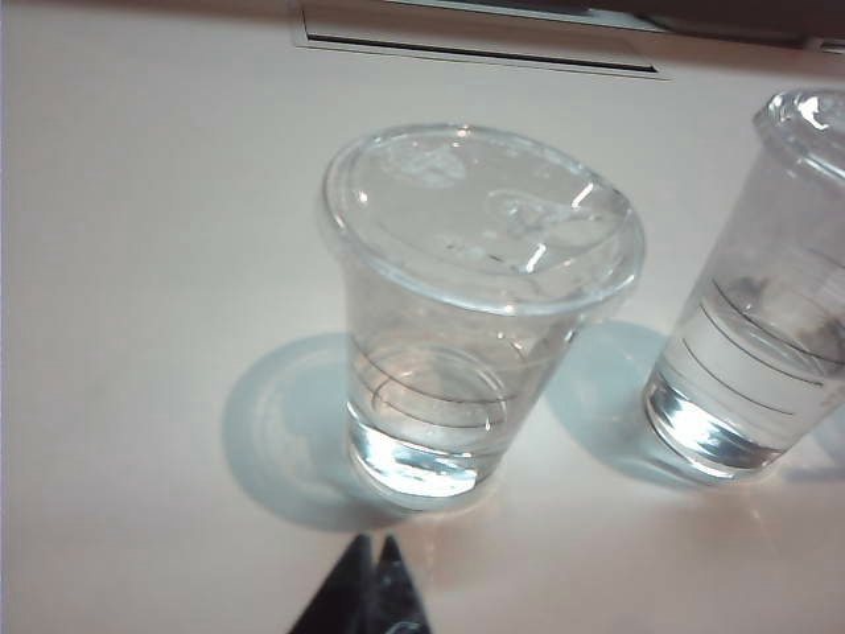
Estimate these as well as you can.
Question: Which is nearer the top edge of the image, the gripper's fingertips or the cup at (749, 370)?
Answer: the cup at (749, 370)

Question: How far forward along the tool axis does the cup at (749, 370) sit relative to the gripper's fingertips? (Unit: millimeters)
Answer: about 129 millimeters

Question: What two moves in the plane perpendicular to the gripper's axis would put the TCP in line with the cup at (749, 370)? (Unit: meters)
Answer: right: 0.129 meters; down: 0.050 meters

